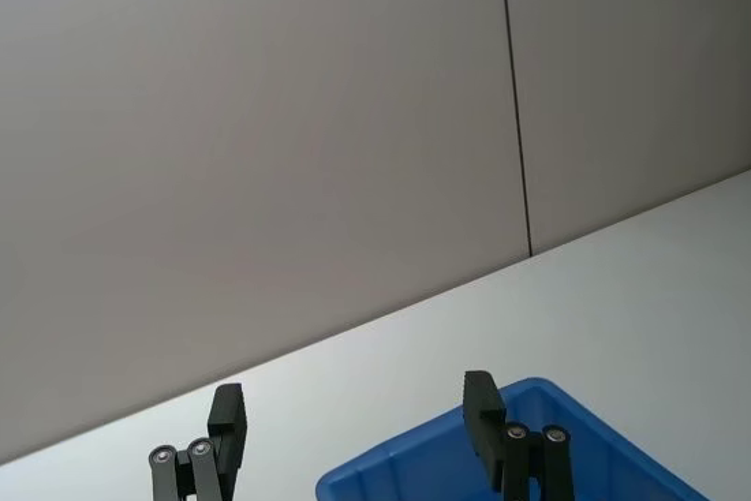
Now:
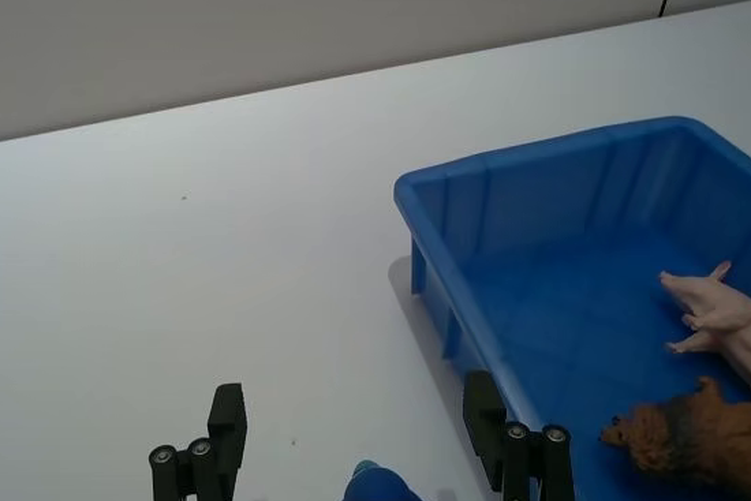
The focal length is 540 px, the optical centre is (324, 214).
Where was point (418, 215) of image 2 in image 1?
out of view
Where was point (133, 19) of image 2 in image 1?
[91, 346]
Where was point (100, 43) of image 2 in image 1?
[63, 370]
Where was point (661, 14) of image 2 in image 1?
[531, 253]
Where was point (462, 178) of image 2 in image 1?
[370, 470]
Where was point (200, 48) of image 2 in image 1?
[151, 357]
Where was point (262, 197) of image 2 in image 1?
hidden
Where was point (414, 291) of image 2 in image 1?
out of view
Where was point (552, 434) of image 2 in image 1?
on the gripper
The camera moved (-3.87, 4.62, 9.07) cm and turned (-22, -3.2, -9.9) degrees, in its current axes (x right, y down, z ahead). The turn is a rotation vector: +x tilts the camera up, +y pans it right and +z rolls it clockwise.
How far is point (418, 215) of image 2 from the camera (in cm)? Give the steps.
In image 1: out of view, so can't triangulate
Depth by eye ≈ 25.3 cm
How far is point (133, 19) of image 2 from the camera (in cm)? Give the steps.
In image 1: (91, 346)
Lens distortion: small
With the camera's turn undone = (91, 346) rotated by (22, 3.2, 9.9) degrees = (126, 98)
Shift in y = 98 - 19 = 79 px
Pixels from centre = 98 - 214 = -116 px
Depth = (focal length · move down - pixels from centre · move ahead) / shift = (540 · 4.62 - (-116) · 9.07) / 79 = (2494.8 - (-1052.12)) / 79 = 3546.92 / 79 = 44.9 cm
